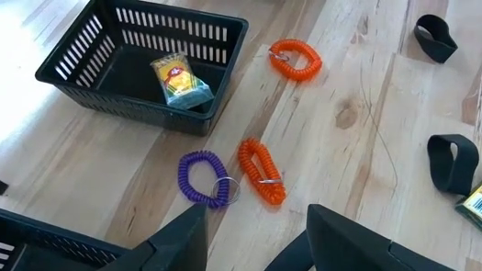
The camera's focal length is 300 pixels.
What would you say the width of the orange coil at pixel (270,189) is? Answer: about 2.3 centimetres
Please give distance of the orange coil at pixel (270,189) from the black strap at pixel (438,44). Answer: about 23.6 centimetres
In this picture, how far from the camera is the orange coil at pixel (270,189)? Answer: about 24.0 centimetres
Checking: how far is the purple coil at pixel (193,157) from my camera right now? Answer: about 26.0 centimetres
